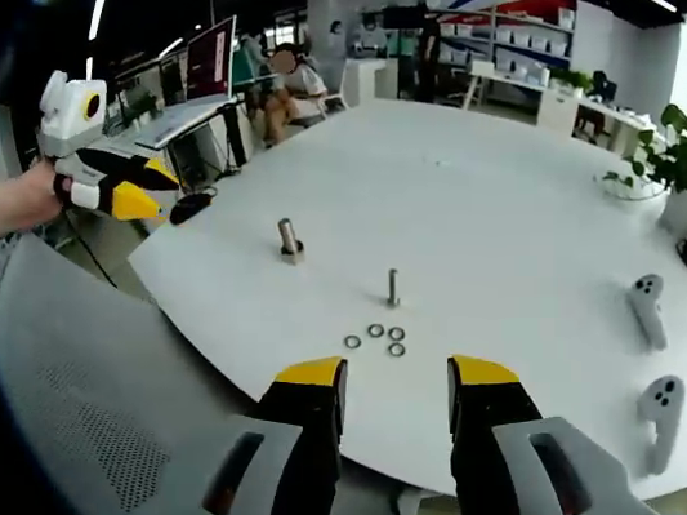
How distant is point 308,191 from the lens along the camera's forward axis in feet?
1.734

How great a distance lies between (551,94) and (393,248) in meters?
2.759

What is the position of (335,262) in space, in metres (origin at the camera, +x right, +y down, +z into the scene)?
(-0.011, 0.007, 0.382)

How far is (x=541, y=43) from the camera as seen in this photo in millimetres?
2608

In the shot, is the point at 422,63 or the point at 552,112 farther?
the point at 422,63

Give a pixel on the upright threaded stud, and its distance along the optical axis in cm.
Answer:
(393,287), 29.4 cm

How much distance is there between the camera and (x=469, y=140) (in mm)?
672

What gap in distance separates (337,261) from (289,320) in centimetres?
11.1

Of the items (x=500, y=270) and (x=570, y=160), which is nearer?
(x=500, y=270)

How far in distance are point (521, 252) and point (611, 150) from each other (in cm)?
346.9

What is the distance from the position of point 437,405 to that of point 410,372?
0.046 m

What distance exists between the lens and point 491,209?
0.430 m

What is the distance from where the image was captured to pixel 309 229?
44.3cm

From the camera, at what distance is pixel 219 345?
0.993ft

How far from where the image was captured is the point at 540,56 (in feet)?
9.118

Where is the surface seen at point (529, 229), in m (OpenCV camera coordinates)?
(0.311, -0.044, 0.383)

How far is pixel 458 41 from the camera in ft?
11.701

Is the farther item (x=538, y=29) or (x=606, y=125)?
(x=538, y=29)
